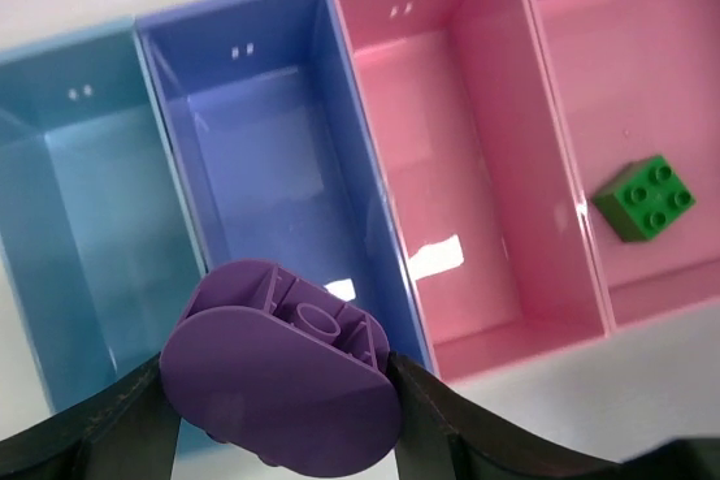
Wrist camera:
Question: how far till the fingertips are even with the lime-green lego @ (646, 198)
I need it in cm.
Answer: 11.5

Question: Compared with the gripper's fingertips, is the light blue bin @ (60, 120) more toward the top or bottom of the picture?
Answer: Top.

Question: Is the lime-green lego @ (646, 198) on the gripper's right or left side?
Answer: right

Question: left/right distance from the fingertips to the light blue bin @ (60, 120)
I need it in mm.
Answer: left 113

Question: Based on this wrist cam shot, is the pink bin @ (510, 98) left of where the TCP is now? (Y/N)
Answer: N.

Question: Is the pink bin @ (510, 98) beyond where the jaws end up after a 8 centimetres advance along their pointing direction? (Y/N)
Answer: Y.

